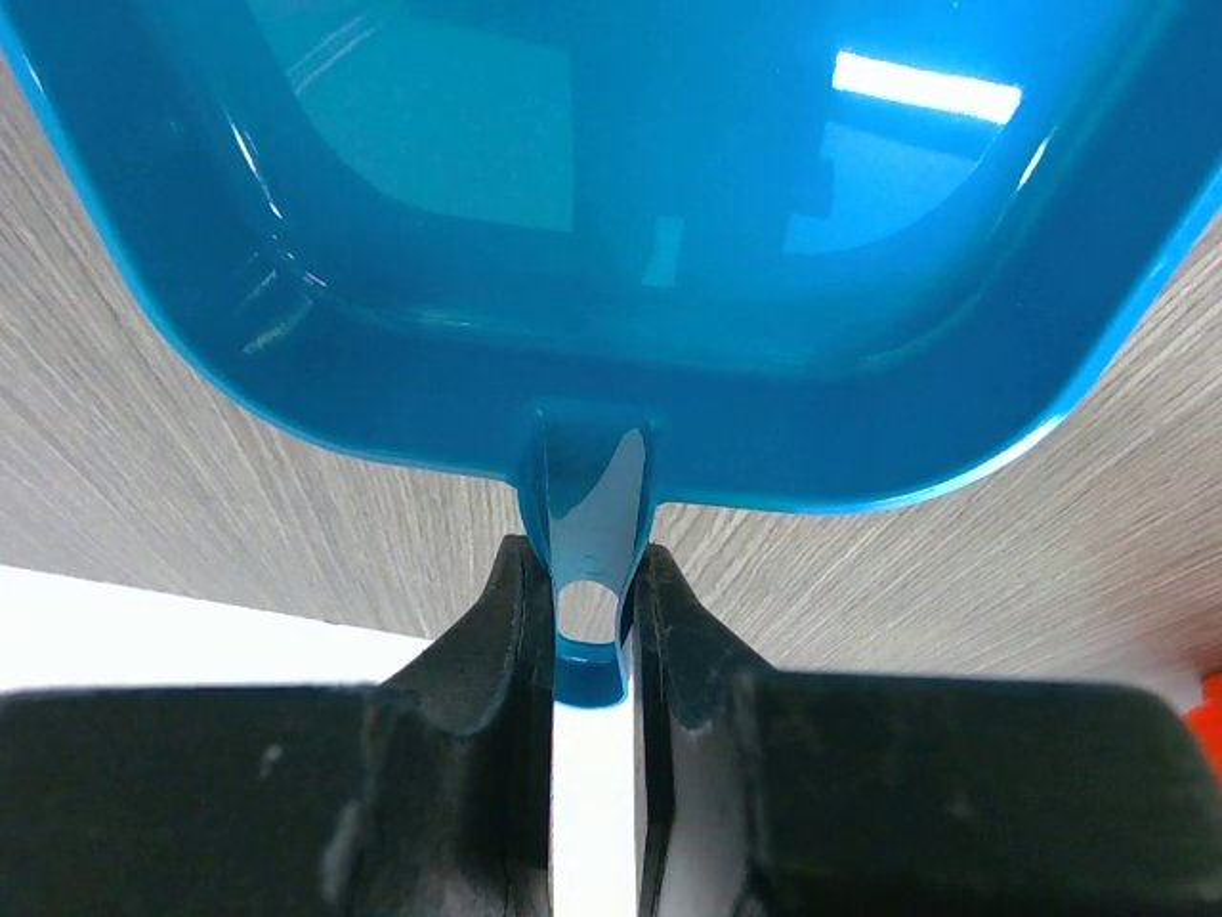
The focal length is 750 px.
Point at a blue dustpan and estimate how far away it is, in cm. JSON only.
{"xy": [631, 230], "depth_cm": 10.8}
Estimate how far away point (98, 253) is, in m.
0.14
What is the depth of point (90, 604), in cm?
36.2
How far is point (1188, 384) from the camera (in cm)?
12.9
